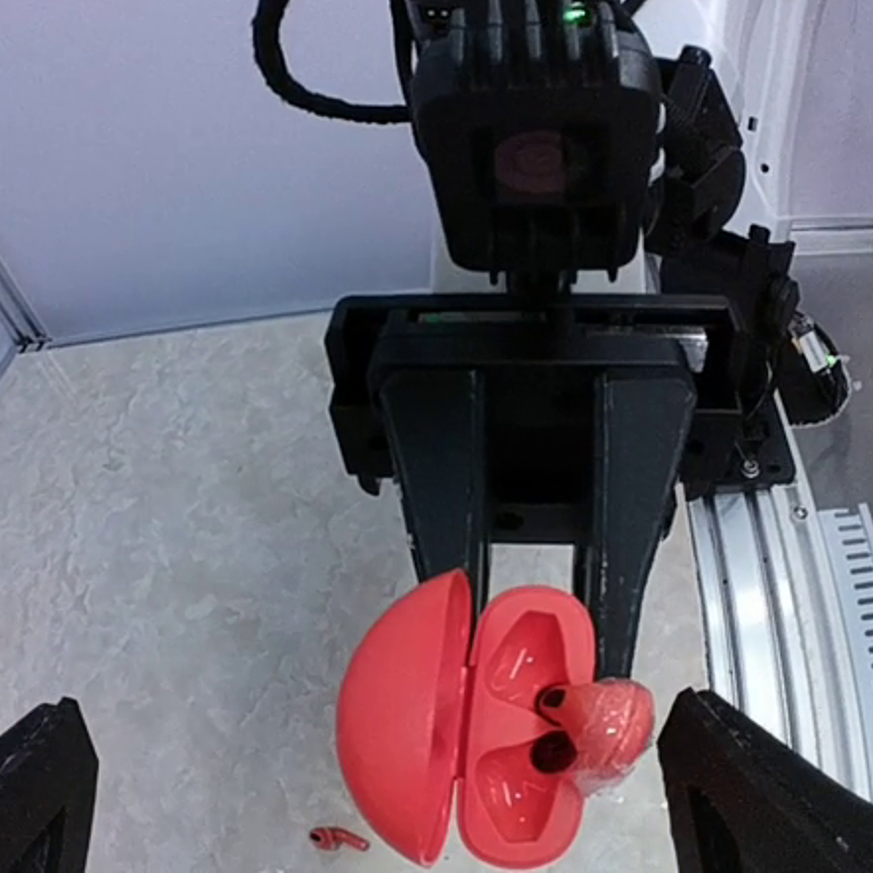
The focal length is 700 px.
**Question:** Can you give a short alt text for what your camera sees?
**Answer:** A black robotic gripper holds an open red case above a pale mottled surface, with a small red earbud lying nearby.

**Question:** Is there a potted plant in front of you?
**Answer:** No, there is no potted plant in view.

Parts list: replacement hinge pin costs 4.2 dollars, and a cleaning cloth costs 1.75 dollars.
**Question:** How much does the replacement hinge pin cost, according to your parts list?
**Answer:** The replacement hinge pin costs 4.2 dollars.

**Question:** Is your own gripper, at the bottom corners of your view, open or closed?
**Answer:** Wide open

**Question:** With respect to the gripper, is the red earbud @ (x=601, y=731) located on the left or on the right?
**Answer:** right

